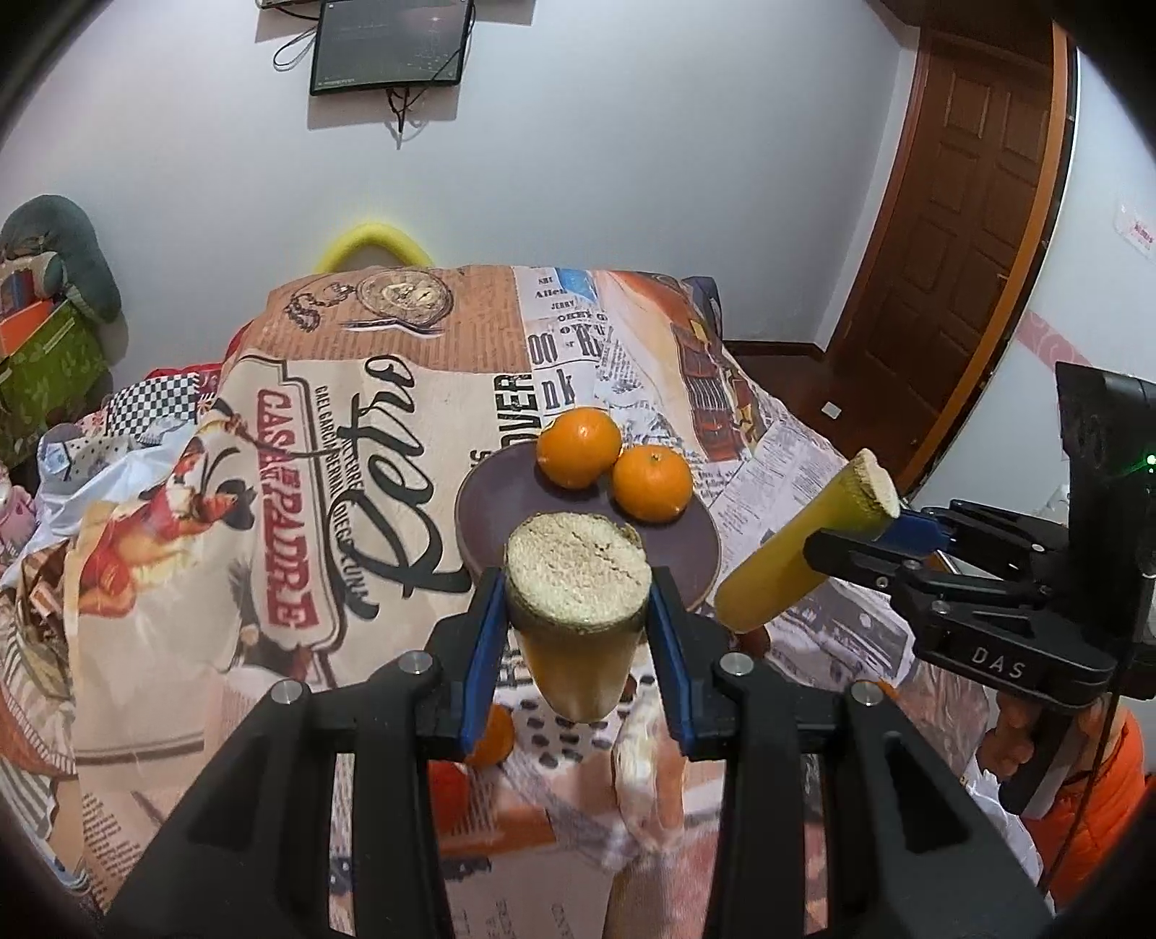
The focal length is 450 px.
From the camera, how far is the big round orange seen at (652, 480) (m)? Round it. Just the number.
0.33
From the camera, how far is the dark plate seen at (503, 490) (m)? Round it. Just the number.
0.34
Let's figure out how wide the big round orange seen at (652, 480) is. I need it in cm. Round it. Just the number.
6
